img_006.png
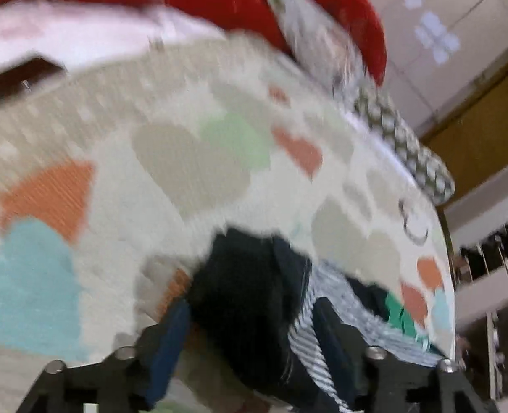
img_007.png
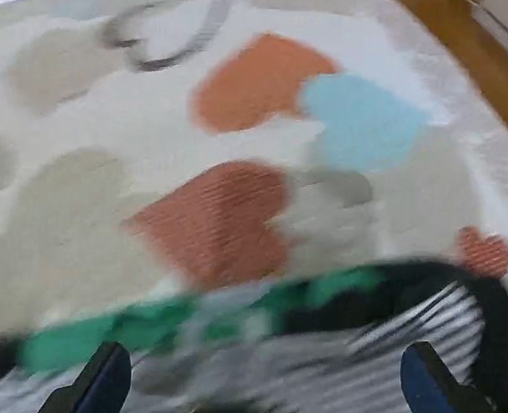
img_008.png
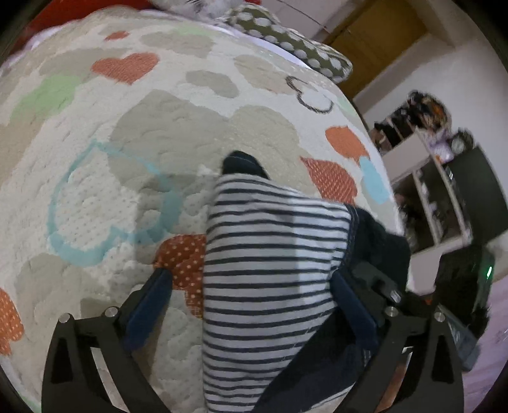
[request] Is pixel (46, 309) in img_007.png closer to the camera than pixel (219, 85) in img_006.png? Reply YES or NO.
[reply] YES
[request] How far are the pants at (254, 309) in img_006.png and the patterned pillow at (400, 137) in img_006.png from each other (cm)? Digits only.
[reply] 69.4
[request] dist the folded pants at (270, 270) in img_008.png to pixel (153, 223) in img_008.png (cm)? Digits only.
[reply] 7.4
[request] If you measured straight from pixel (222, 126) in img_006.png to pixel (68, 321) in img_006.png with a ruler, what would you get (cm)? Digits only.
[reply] 25.7
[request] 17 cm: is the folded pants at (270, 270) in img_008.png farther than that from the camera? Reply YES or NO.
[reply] NO
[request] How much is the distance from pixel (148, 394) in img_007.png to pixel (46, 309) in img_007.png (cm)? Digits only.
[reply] 8.1
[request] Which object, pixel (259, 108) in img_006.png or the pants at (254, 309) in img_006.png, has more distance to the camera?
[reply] pixel (259, 108) in img_006.png
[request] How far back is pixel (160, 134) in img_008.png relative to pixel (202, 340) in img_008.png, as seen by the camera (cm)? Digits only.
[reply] 4.1
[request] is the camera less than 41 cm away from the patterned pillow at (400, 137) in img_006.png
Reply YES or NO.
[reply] NO
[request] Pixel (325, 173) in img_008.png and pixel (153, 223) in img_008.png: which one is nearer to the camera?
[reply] pixel (153, 223) in img_008.png
